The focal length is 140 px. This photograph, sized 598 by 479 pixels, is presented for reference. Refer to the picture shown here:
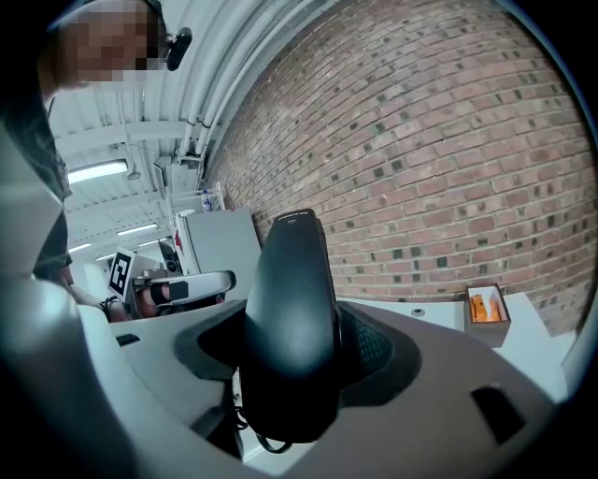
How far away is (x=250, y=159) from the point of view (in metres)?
1.104

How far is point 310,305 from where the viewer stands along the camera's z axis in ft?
0.278

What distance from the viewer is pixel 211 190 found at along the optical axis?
1.499 m

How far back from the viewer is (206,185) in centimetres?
226.0

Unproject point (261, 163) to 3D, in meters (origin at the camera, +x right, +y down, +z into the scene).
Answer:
(-0.280, -0.558, 1.020)

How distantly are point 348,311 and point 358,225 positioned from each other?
0.615 meters

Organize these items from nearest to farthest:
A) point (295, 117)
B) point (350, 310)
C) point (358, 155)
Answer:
point (350, 310) < point (358, 155) < point (295, 117)

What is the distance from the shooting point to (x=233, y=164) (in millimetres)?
1348

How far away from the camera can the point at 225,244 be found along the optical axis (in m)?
0.955

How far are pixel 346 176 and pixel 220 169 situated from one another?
1.668 metres

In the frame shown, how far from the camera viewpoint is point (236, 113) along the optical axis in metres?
1.128

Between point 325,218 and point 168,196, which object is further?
point 168,196

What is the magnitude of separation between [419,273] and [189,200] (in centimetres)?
198.4

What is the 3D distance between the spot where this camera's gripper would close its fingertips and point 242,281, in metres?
1.011

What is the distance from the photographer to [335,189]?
66.9cm

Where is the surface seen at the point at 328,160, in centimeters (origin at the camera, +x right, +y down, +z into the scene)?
(16.0, -37.3, 65.5)

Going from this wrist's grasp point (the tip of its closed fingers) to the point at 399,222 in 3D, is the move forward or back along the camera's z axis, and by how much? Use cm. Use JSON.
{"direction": "forward", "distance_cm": 39.6}

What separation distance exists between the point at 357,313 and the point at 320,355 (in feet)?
0.113

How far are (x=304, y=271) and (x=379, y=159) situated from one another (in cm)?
62.2

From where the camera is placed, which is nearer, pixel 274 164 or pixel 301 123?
pixel 301 123

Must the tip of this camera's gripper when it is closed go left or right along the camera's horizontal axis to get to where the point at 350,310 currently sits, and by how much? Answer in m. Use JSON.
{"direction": "right", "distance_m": 0.043}

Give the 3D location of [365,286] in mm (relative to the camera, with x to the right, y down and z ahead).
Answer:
(360, 274, 667)

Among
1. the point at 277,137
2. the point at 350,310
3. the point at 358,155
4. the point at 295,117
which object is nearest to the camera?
the point at 350,310

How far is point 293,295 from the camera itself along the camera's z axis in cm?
8.9

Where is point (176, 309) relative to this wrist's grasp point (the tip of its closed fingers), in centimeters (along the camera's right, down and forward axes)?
(-15.6, 4.8, 3.6)

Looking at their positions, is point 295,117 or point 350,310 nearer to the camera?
point 350,310

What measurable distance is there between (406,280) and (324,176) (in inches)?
25.07
